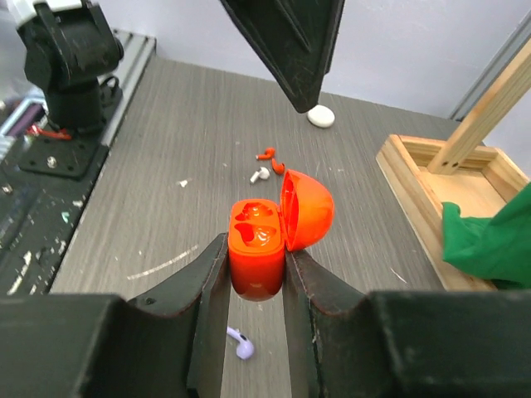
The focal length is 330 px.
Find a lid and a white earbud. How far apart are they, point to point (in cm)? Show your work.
Lid: pixel (307, 202), depth ~ 11.2 cm
White earbud: pixel (246, 348), depth ~ 28.9 cm
Gap in the image plane ~ 13.3 cm
Depth gap = 28.9 - 11.2 = 17.7 cm
Total distance = sqrt(gap in the image plane**2 + depth gap**2) = sqrt(13.3**2 + 17.7**2) = 22.1 cm
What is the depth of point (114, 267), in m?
0.322
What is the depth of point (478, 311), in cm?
3.2
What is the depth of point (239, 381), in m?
0.281
